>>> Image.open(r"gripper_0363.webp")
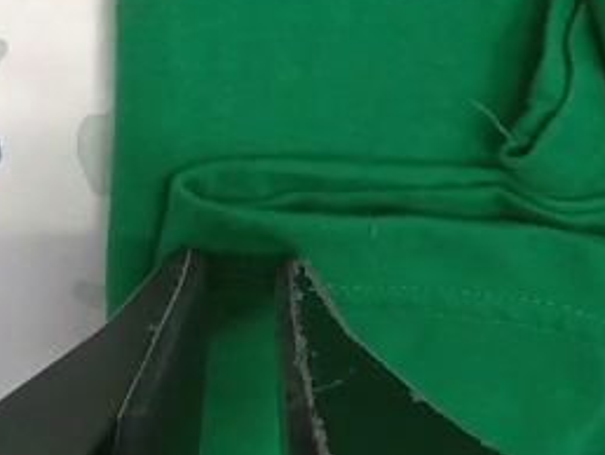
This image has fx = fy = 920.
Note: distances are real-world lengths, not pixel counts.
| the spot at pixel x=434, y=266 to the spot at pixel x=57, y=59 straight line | 7.4 cm |
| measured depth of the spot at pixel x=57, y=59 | 14.0 cm |
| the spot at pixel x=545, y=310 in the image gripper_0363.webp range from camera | 17.1 cm |
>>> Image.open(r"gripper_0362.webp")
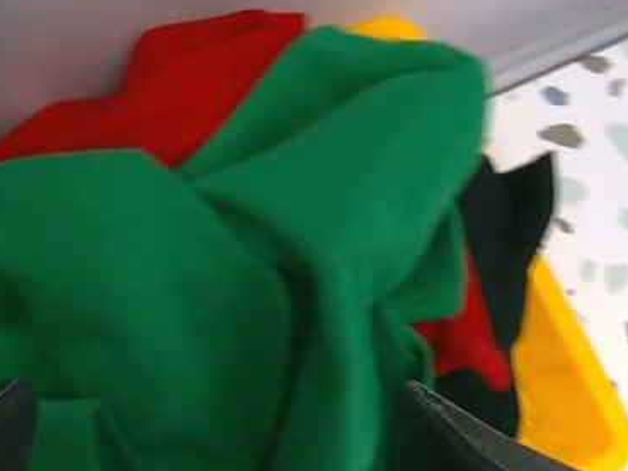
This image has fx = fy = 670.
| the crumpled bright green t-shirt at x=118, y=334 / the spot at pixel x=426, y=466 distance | 8.9 cm |
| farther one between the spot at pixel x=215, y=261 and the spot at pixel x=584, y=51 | the spot at pixel x=584, y=51 |
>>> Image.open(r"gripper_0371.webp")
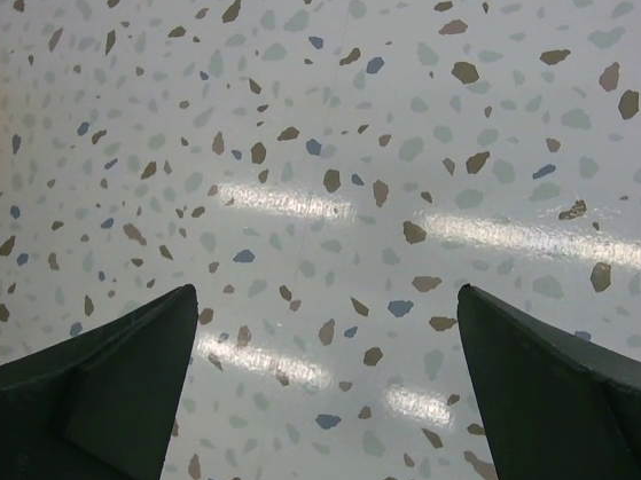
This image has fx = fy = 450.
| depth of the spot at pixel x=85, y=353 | 8.9 cm |
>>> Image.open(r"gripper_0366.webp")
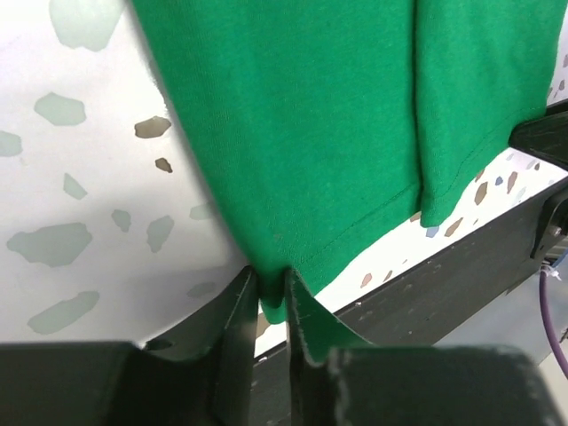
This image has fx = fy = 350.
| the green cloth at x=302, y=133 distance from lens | 12.7 cm |
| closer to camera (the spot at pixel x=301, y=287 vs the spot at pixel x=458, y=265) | the spot at pixel x=301, y=287 |
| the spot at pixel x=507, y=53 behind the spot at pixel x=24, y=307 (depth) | 6.8 cm |
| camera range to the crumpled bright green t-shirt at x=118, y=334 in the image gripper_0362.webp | 17.1 cm |
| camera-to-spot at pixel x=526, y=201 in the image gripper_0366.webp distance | 29.3 cm |
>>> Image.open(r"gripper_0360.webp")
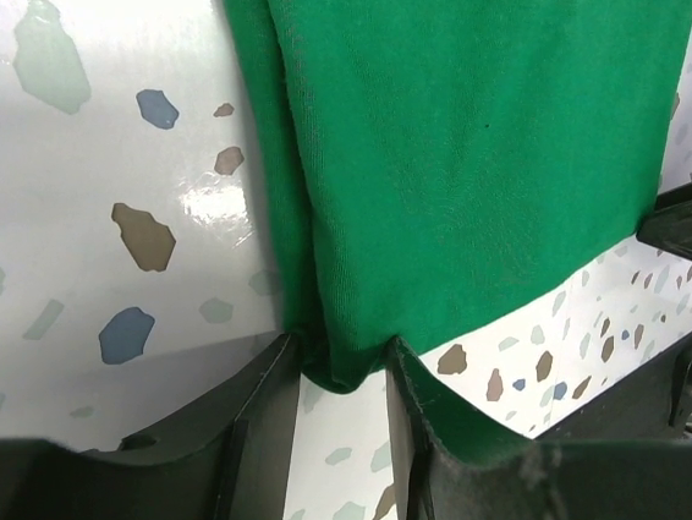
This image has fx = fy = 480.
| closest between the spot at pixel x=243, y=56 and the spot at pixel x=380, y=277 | the spot at pixel x=243, y=56 |
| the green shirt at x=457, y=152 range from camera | 15.9 cm |
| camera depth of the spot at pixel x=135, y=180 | 11.4 cm |
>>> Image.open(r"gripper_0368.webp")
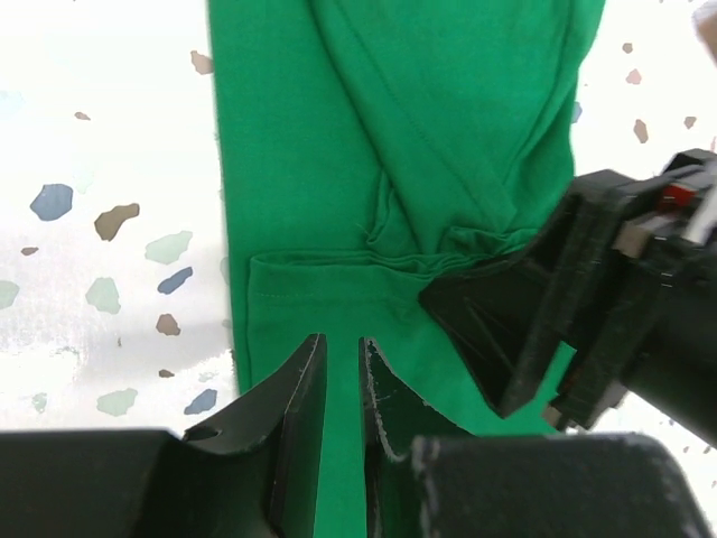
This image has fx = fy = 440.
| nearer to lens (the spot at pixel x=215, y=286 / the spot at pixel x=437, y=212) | the spot at pixel x=215, y=286 |
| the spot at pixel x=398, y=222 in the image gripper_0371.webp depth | 34.0 cm |
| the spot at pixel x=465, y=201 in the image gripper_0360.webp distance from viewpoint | 16.7 cm |
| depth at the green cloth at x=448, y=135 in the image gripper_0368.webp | 23.4 cm |
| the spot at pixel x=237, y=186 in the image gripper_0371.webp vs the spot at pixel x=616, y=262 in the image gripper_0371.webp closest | the spot at pixel x=616, y=262 in the image gripper_0371.webp |
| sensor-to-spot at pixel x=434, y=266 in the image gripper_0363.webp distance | 16.4 cm |
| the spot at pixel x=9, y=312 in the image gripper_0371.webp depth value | 45.2 cm |
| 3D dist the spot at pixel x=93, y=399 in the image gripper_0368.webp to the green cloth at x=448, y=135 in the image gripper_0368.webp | 21.0 cm |
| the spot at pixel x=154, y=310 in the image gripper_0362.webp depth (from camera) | 17.3 cm |
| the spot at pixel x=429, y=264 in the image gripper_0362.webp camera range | 22.2 cm |
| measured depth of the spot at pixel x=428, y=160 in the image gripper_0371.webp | 33.8 cm |
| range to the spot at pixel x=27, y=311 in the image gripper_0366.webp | 10.6 cm |
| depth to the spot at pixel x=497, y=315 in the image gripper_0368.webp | 18.3 cm |
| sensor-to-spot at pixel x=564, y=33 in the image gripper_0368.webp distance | 25.3 cm |
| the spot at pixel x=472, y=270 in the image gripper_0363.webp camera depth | 16.6 cm |
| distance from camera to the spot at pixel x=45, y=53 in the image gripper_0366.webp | 8.0 cm |
